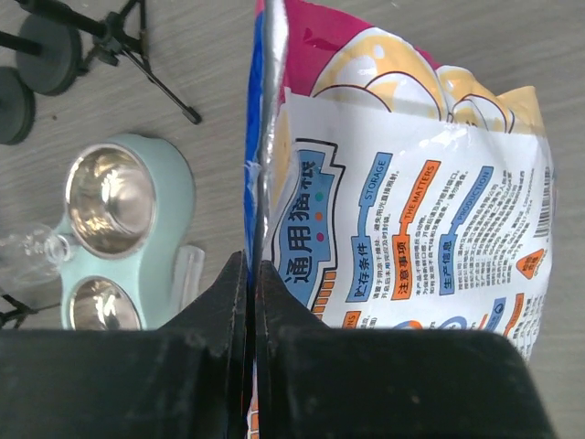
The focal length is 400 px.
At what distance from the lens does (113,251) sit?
1.457 ft

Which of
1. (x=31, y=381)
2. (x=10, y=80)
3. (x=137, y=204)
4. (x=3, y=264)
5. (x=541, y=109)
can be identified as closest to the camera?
(x=31, y=381)

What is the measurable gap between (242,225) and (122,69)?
24.8cm

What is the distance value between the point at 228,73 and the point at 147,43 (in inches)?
4.53

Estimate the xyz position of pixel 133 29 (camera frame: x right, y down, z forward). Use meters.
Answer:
(-0.189, -0.225, 0.454)

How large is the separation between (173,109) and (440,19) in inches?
11.46

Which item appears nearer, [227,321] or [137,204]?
[227,321]

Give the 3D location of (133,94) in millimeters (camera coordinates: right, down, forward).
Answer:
(-195, -153, 471)

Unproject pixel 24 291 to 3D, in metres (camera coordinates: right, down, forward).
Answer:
(-0.412, 0.111, 0.571)

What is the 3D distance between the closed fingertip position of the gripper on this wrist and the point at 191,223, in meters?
0.33

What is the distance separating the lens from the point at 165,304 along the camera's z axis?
0.46m

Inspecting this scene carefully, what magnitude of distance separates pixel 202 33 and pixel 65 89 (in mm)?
215

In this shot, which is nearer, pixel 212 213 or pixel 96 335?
pixel 96 335

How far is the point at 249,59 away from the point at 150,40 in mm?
134

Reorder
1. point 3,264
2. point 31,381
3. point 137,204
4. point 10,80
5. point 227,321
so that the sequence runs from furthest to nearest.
point 10,80, point 137,204, point 3,264, point 227,321, point 31,381

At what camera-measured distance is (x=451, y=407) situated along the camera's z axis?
32mm

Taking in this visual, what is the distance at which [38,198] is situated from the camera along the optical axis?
542 millimetres

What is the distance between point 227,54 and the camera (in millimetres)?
427

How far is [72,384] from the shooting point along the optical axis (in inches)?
1.18

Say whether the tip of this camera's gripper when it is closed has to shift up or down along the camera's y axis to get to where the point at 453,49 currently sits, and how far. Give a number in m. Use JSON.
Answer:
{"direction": "up", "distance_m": 0.167}

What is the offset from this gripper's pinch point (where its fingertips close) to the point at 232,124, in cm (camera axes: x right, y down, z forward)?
(-5.2, -12.2, 28.5)

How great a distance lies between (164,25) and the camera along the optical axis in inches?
17.59

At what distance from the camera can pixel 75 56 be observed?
0.48 meters

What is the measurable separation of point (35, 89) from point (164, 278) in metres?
0.32

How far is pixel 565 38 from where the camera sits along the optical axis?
0.34m

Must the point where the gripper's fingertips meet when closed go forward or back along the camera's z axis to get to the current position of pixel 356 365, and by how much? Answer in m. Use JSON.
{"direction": "back", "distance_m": 0.115}

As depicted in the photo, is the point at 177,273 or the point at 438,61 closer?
the point at 438,61
